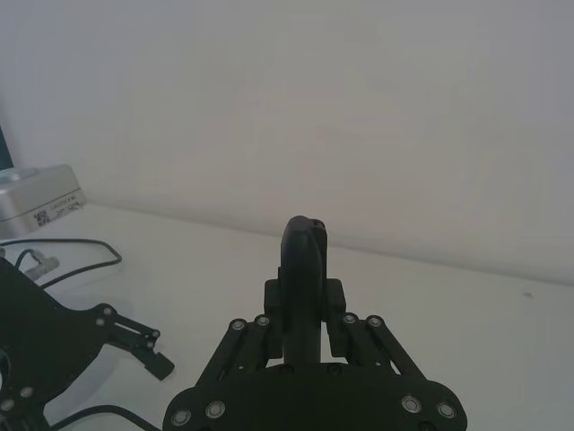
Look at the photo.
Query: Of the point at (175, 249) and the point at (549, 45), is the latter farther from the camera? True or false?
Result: false
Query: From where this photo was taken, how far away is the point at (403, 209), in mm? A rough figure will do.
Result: 500 mm
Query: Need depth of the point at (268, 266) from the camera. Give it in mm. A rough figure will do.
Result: 468 mm
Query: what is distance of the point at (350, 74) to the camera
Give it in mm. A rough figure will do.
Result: 439 mm
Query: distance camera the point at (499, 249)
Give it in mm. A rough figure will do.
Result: 484 mm
